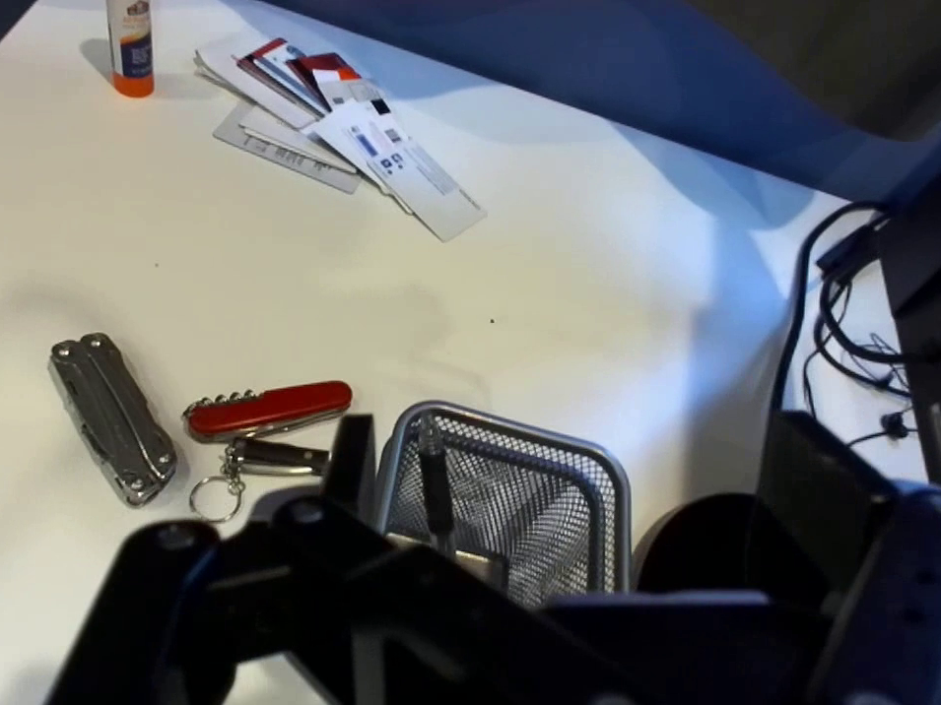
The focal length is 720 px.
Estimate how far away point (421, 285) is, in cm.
48.0
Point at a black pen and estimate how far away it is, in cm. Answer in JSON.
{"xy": [436, 493], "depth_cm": 29.0}
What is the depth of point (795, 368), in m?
0.534
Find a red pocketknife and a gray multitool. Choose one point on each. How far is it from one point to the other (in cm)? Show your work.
Red pocketknife: at (271, 409), depth ≈ 39.6 cm
Gray multitool: at (110, 421), depth ≈ 36.4 cm
Difference in the image plane ≈ 7.4 cm
Depth difference = 39.6 - 36.4 = 3.2 cm
Straight-line distance = √(difference in the image plane² + depth difference²) = √(7.4² + 3.2²) = 8.1 cm
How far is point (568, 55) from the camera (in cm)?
57.6
